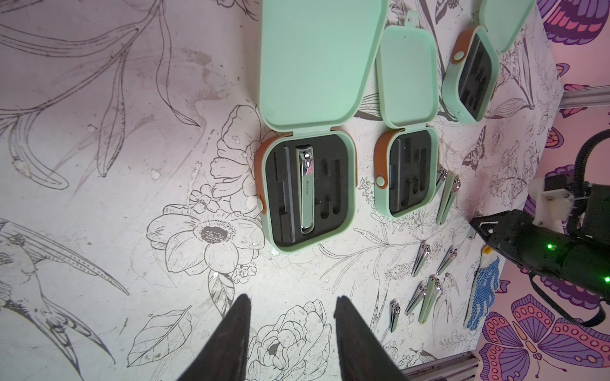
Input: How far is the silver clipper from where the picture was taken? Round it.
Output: 0.21 meters.
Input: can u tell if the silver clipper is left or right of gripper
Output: Right.
